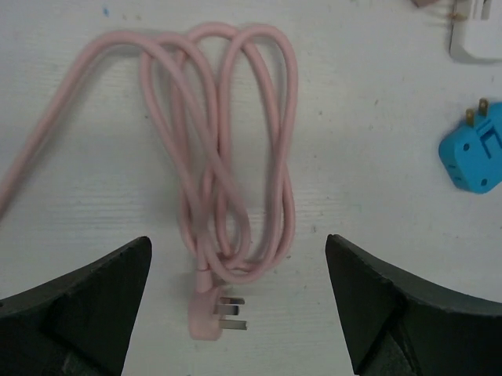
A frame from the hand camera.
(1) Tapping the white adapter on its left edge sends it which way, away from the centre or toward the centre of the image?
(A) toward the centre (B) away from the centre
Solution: B
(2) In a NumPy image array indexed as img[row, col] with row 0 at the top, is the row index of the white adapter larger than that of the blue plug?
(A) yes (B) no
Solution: B
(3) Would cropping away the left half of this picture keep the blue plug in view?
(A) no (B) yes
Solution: B
